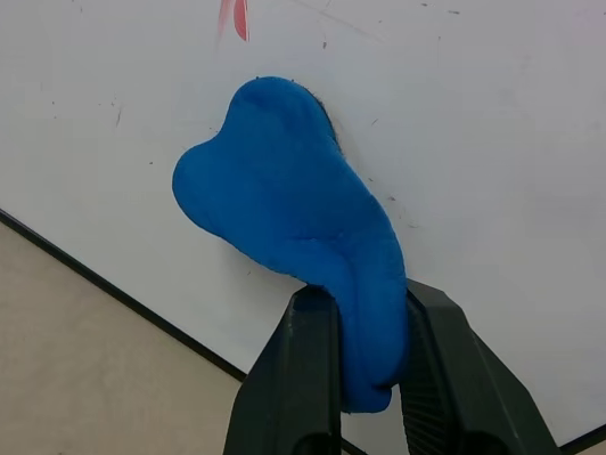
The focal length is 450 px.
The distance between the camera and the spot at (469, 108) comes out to 10 cm.
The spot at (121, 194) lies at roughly 13 cm from the camera.
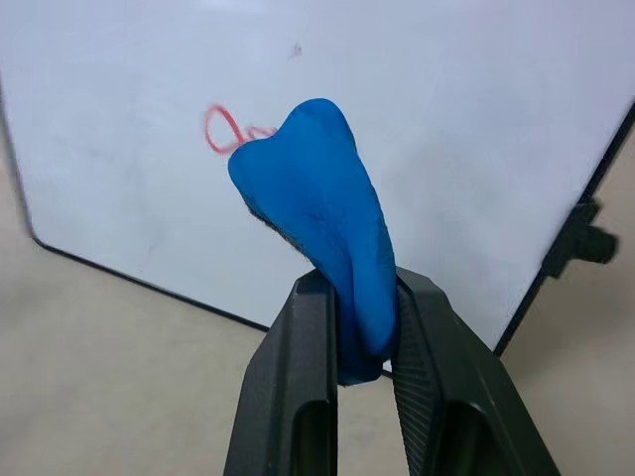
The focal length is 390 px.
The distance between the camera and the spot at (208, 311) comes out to 25 cm.
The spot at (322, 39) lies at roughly 16 cm from the camera.
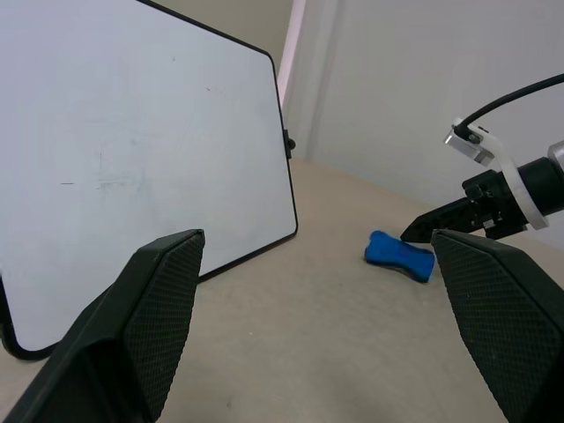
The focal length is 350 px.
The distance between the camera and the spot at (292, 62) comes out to 97 cm.
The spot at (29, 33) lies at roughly 18 cm from the camera.
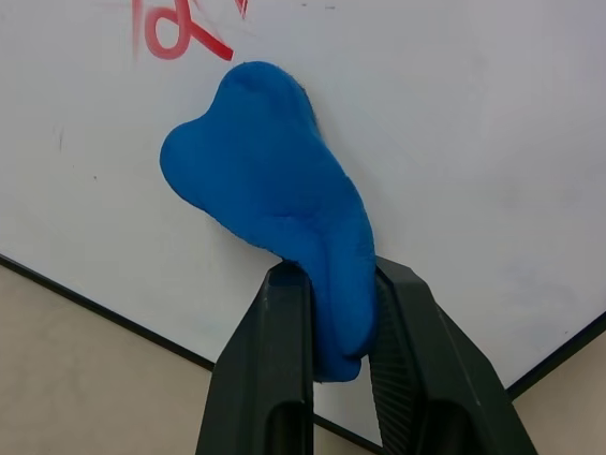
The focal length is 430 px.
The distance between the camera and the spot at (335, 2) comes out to 9 cm.
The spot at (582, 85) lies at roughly 9 cm from the camera.
